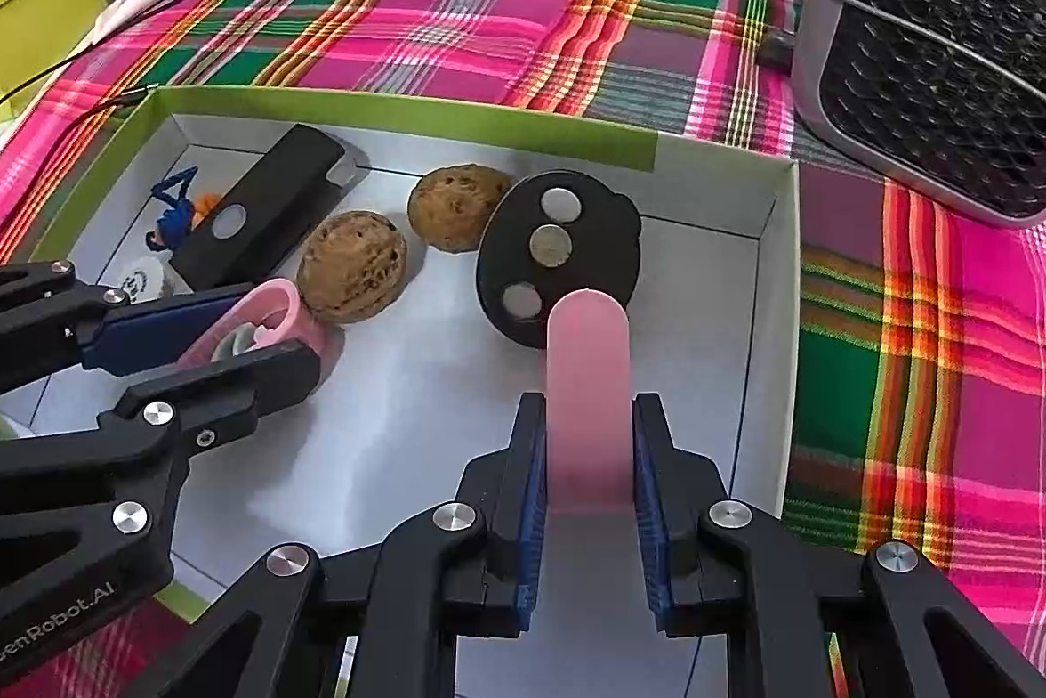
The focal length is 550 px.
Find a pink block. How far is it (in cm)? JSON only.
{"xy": [589, 341], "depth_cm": 11.4}
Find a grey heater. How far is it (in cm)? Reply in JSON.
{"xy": [979, 19], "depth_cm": 11.1}
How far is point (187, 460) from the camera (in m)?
0.087
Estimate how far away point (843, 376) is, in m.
0.139
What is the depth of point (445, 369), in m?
0.140
